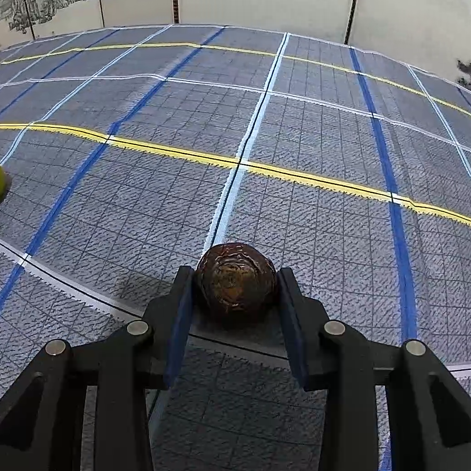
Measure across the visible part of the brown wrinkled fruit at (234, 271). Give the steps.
Actual span ≈ 3.2 cm
Edges: (233, 242), (238, 319)
Span in pixels = √((238 − 233)² + (319 − 242)²) = 77 px
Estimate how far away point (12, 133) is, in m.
0.208
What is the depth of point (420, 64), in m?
0.551
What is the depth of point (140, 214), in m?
0.151
